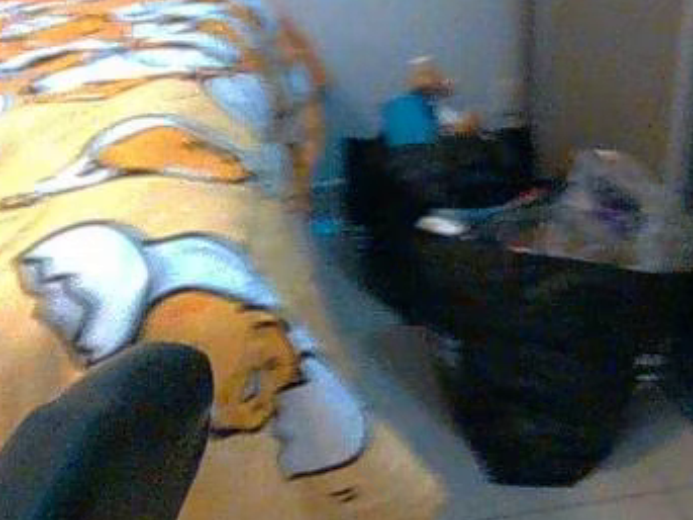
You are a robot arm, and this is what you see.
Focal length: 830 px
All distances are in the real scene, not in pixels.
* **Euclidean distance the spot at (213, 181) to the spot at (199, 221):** 3.2 inches
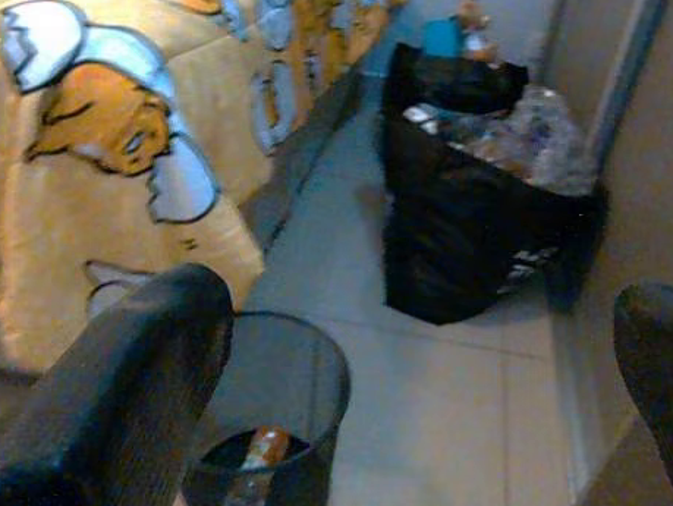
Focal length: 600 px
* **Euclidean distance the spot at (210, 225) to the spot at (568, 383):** 26.8 inches
